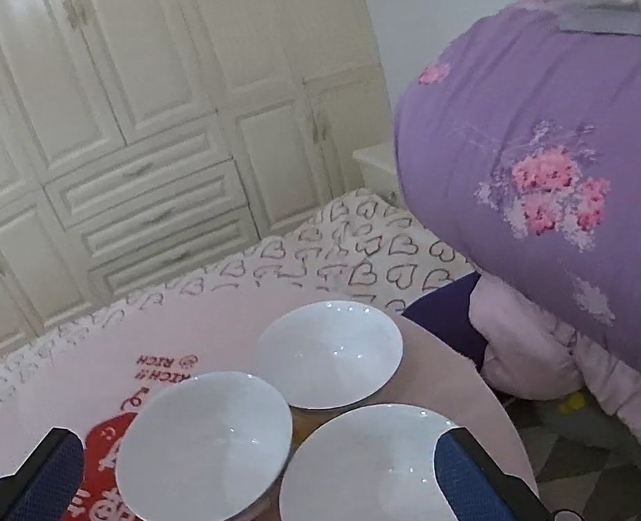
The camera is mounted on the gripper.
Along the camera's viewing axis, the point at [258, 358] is 0.33 m out.
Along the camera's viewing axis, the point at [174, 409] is 0.29 m out.
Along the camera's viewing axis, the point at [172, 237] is 1.84 m out.
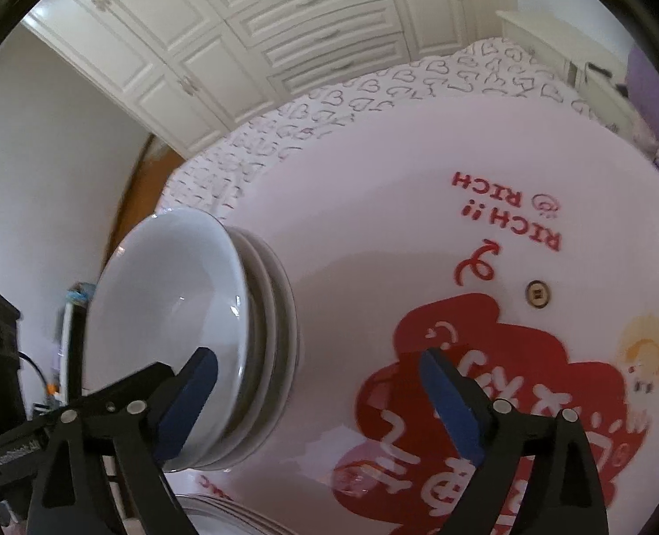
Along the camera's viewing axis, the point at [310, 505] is 0.12 m out.
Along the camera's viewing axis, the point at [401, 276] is 0.16 m out.
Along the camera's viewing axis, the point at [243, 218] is 0.23 m out.
